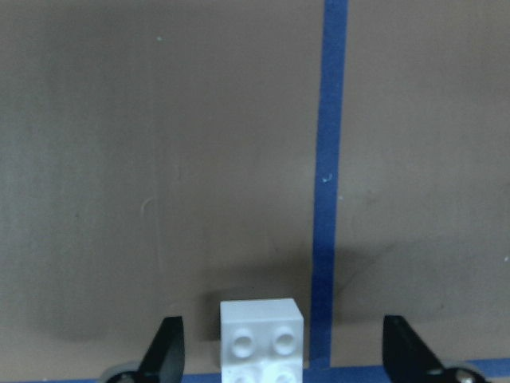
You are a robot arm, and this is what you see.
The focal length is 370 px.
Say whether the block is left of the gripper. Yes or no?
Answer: Yes
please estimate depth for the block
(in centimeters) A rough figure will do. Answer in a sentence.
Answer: The block is at a depth of 15 cm.
